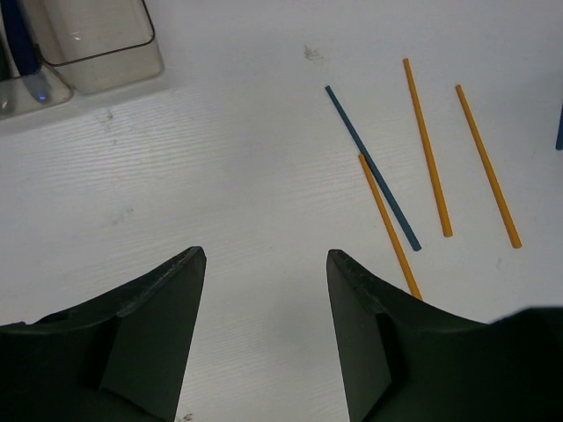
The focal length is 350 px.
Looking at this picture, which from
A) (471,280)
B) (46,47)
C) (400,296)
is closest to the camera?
(400,296)

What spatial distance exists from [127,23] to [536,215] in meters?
0.456

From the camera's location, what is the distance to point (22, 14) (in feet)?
0.898

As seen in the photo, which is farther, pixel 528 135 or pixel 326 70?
pixel 528 135

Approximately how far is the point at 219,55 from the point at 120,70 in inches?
3.38

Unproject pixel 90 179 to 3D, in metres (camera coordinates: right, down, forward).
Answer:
(-0.160, -0.031, 0.290)

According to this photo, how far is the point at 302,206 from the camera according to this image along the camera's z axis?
1.069ft

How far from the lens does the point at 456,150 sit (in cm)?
35.8

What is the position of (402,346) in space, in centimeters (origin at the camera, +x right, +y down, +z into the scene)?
(2.3, 2.4, 6.2)

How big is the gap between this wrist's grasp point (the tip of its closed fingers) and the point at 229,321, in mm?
185

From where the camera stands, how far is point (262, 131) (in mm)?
318

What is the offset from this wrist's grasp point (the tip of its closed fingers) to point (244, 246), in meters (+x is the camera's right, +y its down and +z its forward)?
(-0.026, 0.010, 0.166)

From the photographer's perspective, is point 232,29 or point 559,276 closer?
point 232,29

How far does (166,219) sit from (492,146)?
1.127 feet

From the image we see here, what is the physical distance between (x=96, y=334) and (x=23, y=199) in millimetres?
282

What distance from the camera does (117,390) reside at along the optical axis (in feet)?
0.238

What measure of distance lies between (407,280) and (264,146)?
194 millimetres

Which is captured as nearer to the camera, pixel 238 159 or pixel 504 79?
pixel 238 159

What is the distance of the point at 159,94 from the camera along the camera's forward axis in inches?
11.84

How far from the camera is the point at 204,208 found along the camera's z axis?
0.308 metres

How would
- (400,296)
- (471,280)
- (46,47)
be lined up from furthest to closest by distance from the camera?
(471,280)
(46,47)
(400,296)

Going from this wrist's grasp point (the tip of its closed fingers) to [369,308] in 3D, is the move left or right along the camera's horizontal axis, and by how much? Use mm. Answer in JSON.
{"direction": "right", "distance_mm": 28}

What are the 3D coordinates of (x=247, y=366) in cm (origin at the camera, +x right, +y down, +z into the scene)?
(-2.8, 13.8, 31.6)

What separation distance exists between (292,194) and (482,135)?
219 mm

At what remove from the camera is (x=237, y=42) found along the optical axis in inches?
12.35

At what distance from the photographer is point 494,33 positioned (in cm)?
36.7

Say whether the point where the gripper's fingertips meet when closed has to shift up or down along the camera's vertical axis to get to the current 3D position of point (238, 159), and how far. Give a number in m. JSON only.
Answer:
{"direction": "up", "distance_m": 0.069}
